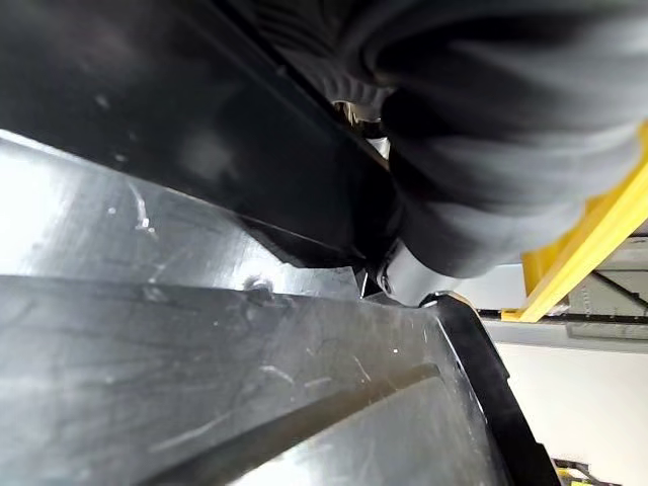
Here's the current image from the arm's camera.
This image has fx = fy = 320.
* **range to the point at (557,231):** 0.075 m
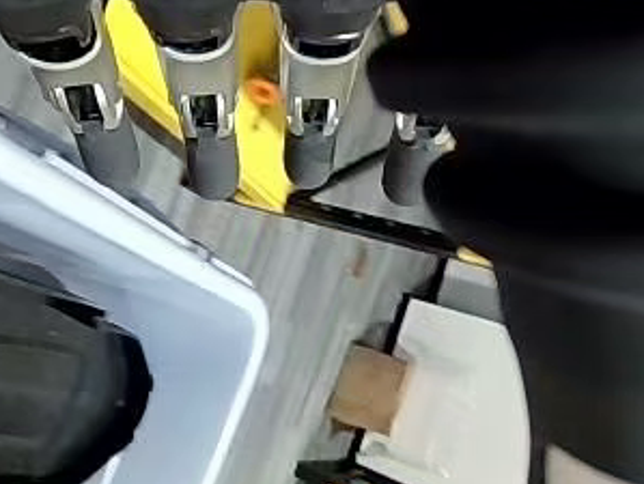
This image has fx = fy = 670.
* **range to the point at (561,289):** 0.064 m
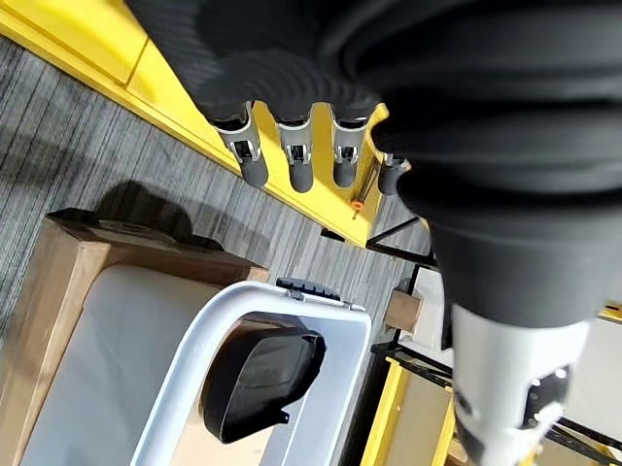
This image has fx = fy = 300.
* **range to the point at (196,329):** 0.219 m
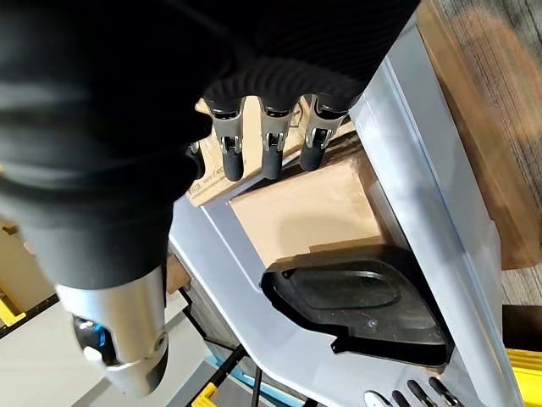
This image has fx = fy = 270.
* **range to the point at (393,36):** 0.075 m
